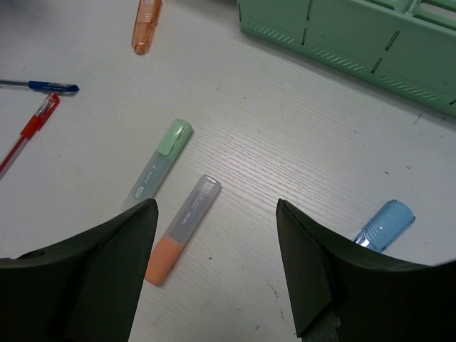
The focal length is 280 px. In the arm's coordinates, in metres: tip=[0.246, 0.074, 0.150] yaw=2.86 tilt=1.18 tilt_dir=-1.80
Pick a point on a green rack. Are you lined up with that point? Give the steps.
Green rack: pixel (396, 44)
Going straight down, the gripper lands at: (238, 231)
Error right in the picture ≈ 0.146 m
Error up in the picture ≈ 0.157 m
Picture right, in the arm's axes = (cos(yaw), sin(yaw)) = (cos(2.86), sin(2.86)) = (-0.961, 0.278)
Picture up, in the arm's axes = (-sin(yaw), cos(yaw)) = (-0.278, -0.961)
Move = error right × picture right + error up × picture up = 0.146 × (-0.961, 0.278) + 0.157 × (-0.278, -0.961) = (-0.184, -0.110) m
Target = tip + move = (0.246, 0.074) + (-0.184, -0.110) = (0.062, -0.036) m
Length of the move = √((-0.184)² + (-0.110)²) = 0.214 m
Lined up (within 0.02 m)? 0.214 ≥ 0.02, so no
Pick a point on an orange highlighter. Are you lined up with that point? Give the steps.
Orange highlighter: pixel (167, 251)
Going straight down, the gripper lands at: (238, 231)
Error right in the picture ≈ -0.068 m
Error up in the picture ≈ -0.021 m
Picture right, in the arm's axes = (cos(yaw), sin(yaw)) = (cos(2.86), sin(2.86)) = (-0.961, 0.278)
Picture up, in the arm's axes = (-sin(yaw), cos(yaw)) = (-0.278, -0.961)
Move = error right × picture right + error up × picture up = -0.068 × (-0.961, 0.278) + (-0.021) × (-0.278, -0.961) = (0.071, 0.001) m
Target = tip + move = (0.246, 0.074) + (0.071, 0.001) = (0.317, 0.075) m
Length of the move = √(0.071² + 0.001²) = 0.071 m
Lined up (within 0.02 m)? 0.071 ≥ 0.02, so no
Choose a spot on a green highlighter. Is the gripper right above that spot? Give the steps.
Green highlighter: pixel (179, 132)
Going straight down, the gripper lands at: (238, 231)
Error right in the picture ≈ -0.062 m
Error up in the picture ≈ 0.104 m
Picture right, in the arm's axes = (cos(yaw), sin(yaw)) = (cos(2.86), sin(2.86)) = (-0.961, 0.278)
Picture up, in the arm's axes = (-sin(yaw), cos(yaw)) = (-0.278, -0.961)
Move = error right × picture right + error up × picture up = -0.062 × (-0.961, 0.278) + 0.104 × (-0.278, -0.961) = (0.031, -0.117) m
Target = tip + move = (0.246, 0.074) + (0.031, -0.117) = (0.277, -0.043) m
Length of the move = √(0.031² + (-0.117)²) = 0.121 m
Lined up (within 0.02 m)? 0.121 ≥ 0.02, so no
